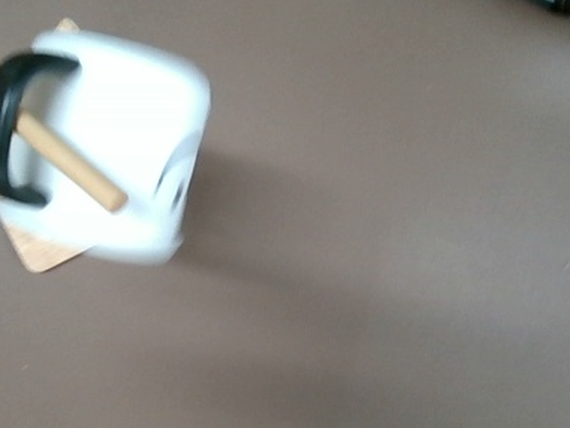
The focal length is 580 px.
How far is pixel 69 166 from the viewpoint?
8.46 inches

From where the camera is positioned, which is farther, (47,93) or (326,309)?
(326,309)

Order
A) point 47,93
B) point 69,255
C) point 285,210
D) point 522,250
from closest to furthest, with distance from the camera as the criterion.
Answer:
1. point 47,93
2. point 69,255
3. point 285,210
4. point 522,250

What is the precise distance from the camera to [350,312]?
576 mm

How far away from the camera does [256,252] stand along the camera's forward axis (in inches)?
21.99

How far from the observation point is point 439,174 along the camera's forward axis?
59.8cm

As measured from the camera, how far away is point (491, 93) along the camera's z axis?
0.61 meters

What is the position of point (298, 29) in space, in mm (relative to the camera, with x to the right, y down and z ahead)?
(11, -174, 574)

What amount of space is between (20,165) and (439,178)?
448 millimetres

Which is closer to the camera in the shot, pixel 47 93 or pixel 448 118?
pixel 47 93

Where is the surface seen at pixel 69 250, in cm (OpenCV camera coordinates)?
(-19.7, 3.3, 51.3)

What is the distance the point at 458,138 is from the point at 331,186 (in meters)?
0.14

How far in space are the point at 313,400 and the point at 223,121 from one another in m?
0.28

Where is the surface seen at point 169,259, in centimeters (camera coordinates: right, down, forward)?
(-11.0, 4.3, 54.2)

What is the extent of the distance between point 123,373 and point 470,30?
0.47m

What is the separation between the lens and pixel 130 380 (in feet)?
1.74

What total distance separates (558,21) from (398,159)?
0.707ft

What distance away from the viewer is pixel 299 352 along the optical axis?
1.851ft

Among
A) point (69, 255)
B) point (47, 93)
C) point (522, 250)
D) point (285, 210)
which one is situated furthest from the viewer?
point (522, 250)

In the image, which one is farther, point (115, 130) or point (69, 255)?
point (69, 255)

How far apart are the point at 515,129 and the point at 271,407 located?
36.9cm

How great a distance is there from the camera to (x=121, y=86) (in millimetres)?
254

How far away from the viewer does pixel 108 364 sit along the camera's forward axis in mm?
526
